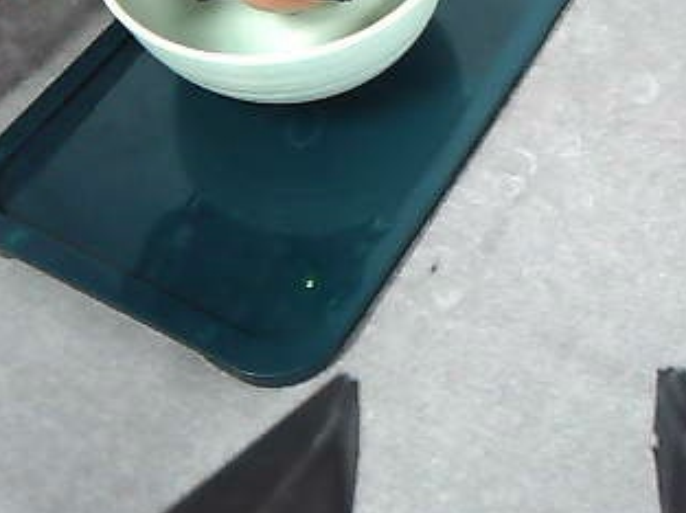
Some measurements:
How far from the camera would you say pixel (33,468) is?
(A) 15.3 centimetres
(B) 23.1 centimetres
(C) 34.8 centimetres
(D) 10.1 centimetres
C
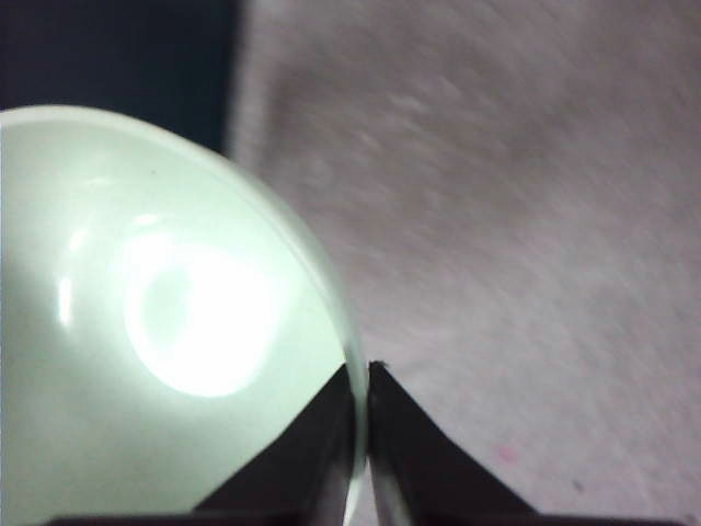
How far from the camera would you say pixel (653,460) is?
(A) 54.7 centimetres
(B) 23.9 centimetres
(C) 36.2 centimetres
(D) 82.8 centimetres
B
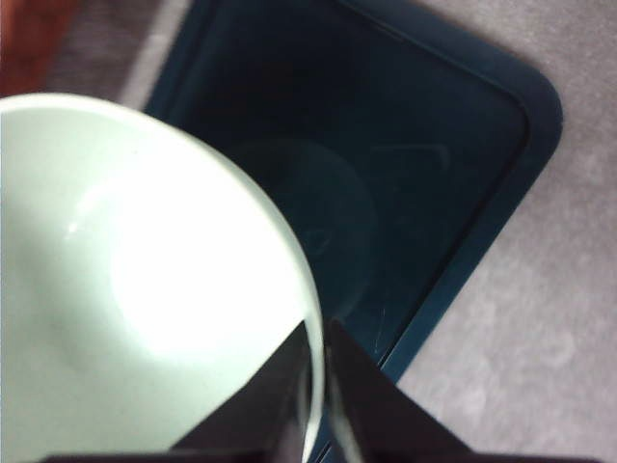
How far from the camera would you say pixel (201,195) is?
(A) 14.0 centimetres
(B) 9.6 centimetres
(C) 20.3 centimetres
A
